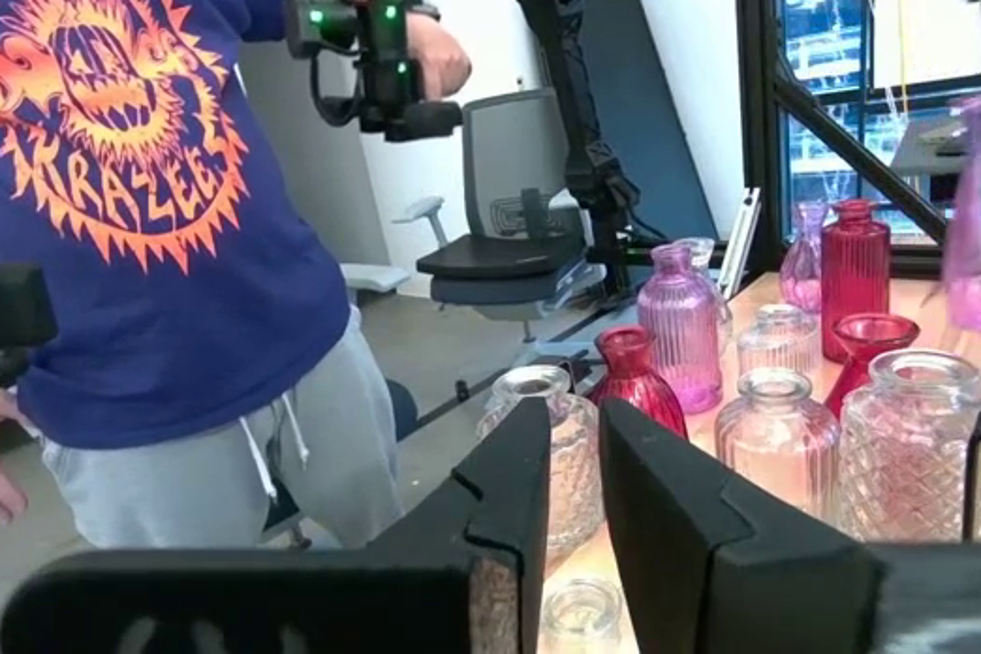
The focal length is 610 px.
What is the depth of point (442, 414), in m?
2.453
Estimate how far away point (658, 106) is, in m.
3.321
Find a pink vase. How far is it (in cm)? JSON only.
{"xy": [673, 295], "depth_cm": 46.4}
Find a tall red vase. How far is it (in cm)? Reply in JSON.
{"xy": [857, 233], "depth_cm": 49.0}
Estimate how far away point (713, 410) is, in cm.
47.9
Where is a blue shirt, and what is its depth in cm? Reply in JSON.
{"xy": [98, 145], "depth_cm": 46.7}
